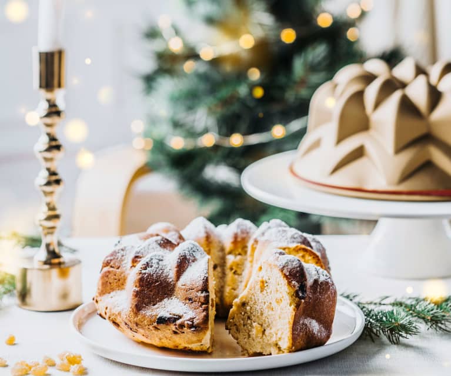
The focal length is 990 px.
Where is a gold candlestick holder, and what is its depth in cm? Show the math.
Location: (48, 263)
Edge pixels: (50, 51), (50, 310)
Size in pixels = 310 - 51 = 259 px
Physical size ~ 26.4 cm
Distance = focal length * physical size / size in pixels = 990 * 26.4 / 259 = 100.9 cm
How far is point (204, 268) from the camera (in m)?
0.85
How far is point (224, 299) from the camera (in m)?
0.94
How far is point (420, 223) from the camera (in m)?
1.16
